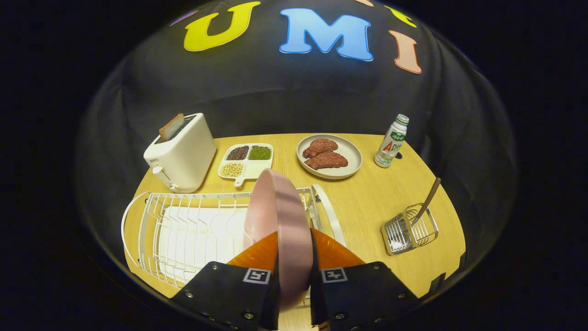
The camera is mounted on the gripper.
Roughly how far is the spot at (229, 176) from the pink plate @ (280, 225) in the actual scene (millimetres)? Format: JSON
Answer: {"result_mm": 339}
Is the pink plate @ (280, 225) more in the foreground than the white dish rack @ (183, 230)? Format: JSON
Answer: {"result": true}
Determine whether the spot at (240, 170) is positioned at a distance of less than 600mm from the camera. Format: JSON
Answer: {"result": true}
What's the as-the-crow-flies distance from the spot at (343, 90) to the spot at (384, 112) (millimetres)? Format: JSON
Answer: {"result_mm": 235}
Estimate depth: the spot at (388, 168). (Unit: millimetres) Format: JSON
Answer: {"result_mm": 440}
